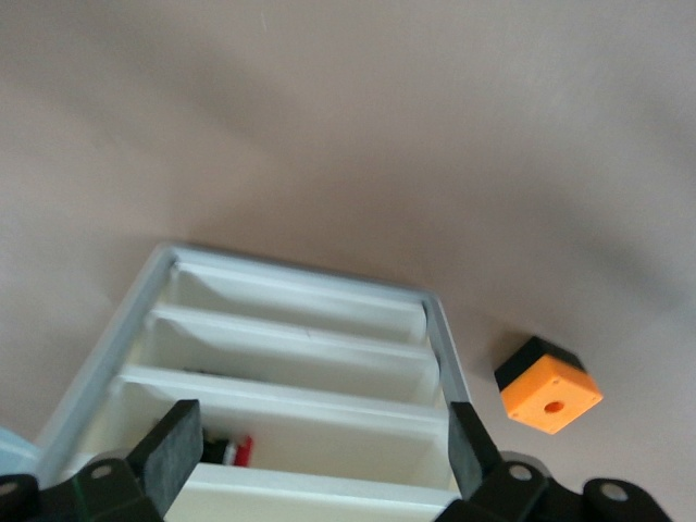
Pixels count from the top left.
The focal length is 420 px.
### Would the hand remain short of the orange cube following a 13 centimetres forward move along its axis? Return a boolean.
True

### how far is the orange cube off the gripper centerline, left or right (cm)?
Right by 21.7 centimetres.

